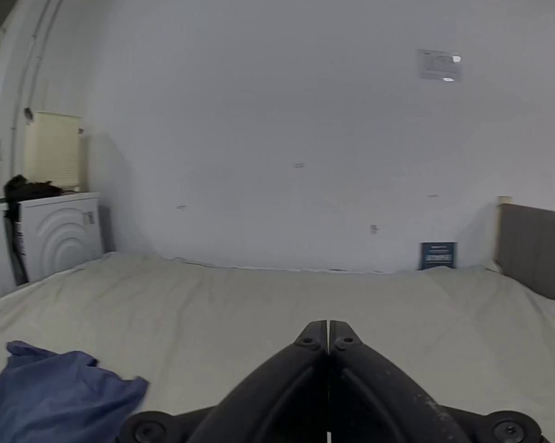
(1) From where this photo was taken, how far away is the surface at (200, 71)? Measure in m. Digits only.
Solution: 1.229
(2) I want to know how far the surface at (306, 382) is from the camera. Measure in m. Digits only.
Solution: 0.073
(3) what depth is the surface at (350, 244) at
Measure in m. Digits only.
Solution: 1.141
